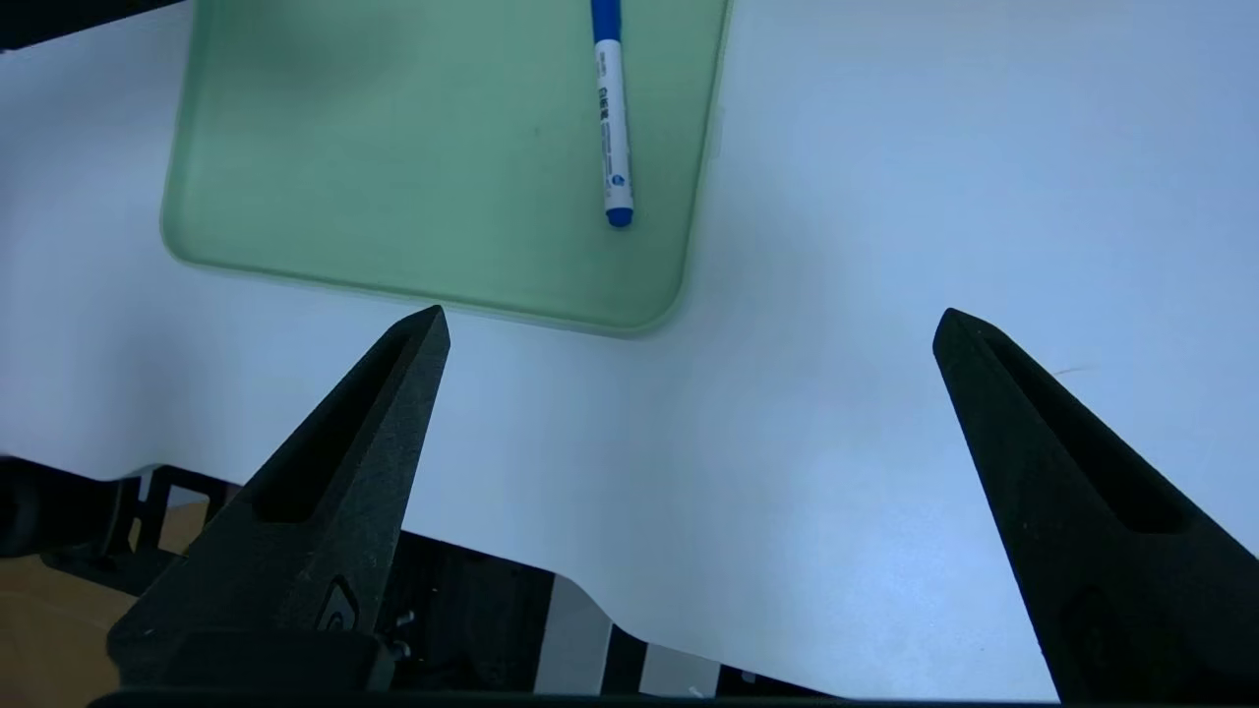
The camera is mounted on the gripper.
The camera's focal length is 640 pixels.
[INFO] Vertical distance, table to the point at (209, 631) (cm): 31.0
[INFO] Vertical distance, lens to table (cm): 35.9
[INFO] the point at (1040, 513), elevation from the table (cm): 26.1
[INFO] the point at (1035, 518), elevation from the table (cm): 26.0
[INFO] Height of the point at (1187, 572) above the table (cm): 27.8
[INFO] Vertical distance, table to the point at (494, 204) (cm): 0.0
